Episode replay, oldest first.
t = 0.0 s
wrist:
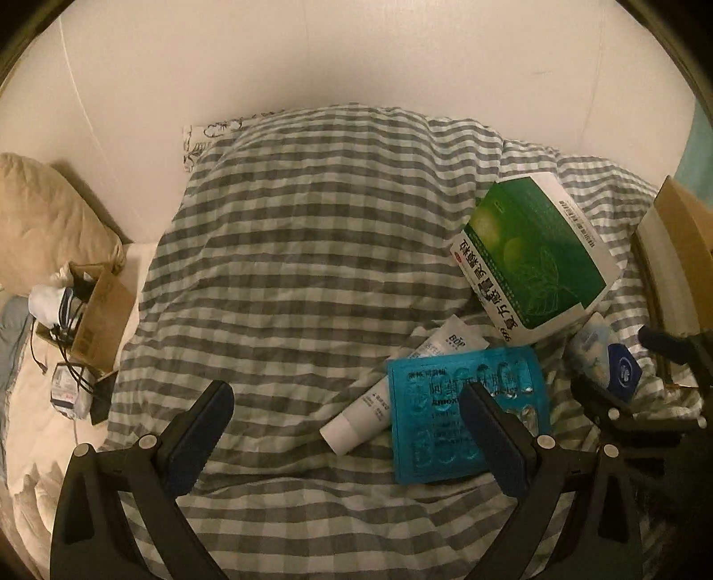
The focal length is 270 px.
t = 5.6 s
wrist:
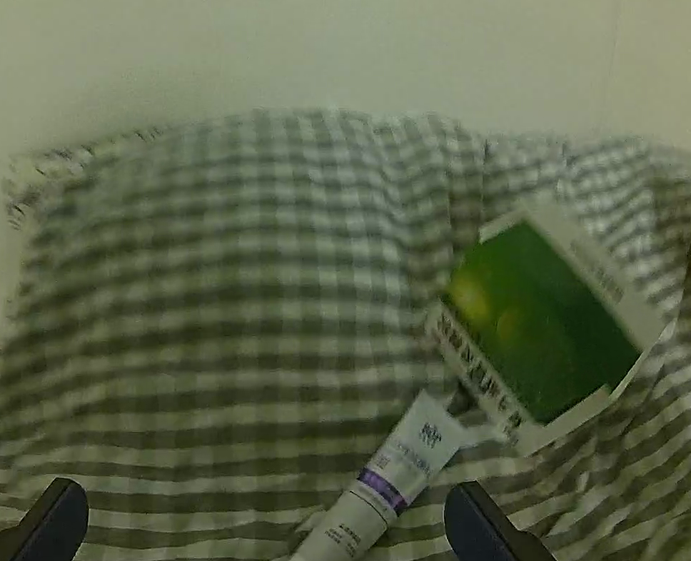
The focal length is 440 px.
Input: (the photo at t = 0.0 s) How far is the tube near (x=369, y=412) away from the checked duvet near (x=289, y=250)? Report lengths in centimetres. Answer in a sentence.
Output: That's roughly 11.6 cm.
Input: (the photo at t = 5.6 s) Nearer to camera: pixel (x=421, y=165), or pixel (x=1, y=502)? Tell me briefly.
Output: Pixel (x=1, y=502), I think.
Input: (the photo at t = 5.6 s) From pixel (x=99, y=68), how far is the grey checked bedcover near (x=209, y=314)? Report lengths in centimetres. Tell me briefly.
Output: Best guess: 23.6 cm.
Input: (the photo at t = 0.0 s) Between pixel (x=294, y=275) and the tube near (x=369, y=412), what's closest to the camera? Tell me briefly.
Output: Going with the tube near (x=369, y=412).
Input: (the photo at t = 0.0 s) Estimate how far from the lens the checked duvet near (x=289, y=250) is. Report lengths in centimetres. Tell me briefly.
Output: Roughly 18.2 cm.
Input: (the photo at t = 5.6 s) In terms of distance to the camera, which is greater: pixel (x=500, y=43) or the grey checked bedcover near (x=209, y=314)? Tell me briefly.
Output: Pixel (x=500, y=43), by depth.
